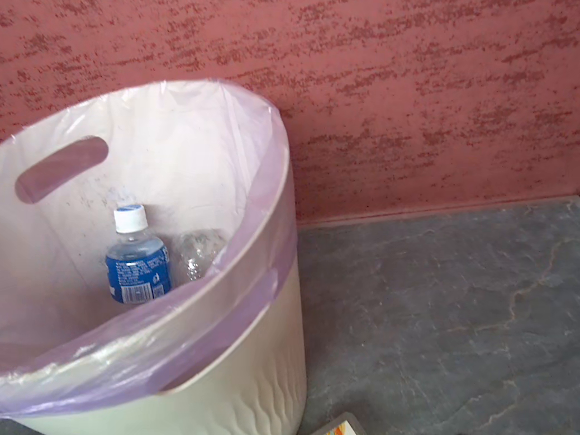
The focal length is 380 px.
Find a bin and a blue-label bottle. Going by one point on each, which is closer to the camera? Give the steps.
Bin: pixel (195, 424), depth: about 23.5 cm
Blue-label bottle: pixel (135, 261), depth: about 37.7 cm
Depths: 23.5 < 37.7
Closer to the camera: bin
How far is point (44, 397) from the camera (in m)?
0.162
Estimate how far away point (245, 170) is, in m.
0.344
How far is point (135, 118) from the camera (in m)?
0.351
